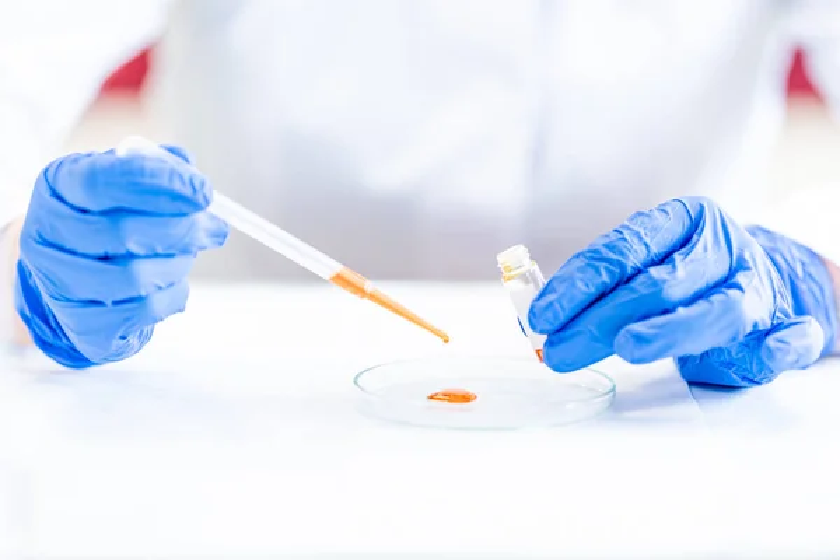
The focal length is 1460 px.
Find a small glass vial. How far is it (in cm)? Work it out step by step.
Location: (522, 289)
Edges: (513, 247), (539, 360)
Apparent span = sqrt((539 - 513)^2 + (360 - 247)^2) = 116 px
True span: about 4.4 cm
Distance from the camera = focal length * true span / apparent span = 1460 * 4.4 / 116 = 55.4 cm
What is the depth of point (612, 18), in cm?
71.3
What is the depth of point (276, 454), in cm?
48.3
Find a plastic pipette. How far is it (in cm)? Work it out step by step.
Location: (290, 245)
Edges: (122, 142), (447, 340)
Apparent span = sqrt((447 - 122)^2 + (340 - 142)^2) = 381 px
True span: about 14.2 cm
Distance from the camera = focal length * true span / apparent span = 1460 * 14.2 / 381 = 54.4 cm
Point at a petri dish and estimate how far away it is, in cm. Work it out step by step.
Location: (490, 392)
Edges: (356, 387), (613, 395)
Apparent span = sqrt((613 - 356)^2 + (395 - 387)^2) = 257 px
True span: about 9.6 cm
Distance from the camera = focal length * true span / apparent span = 1460 * 9.6 / 257 = 54.5 cm
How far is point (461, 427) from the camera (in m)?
0.508
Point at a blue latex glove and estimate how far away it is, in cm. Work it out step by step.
Location: (690, 298)
Edges: (536, 298), (833, 301)
Apparent span = sqrt((833 - 536)^2 + (301 - 298)^2) = 297 px
True span: about 10.8 cm
Distance from the camera = focal length * true span / apparent span = 1460 * 10.8 / 297 = 53.1 cm
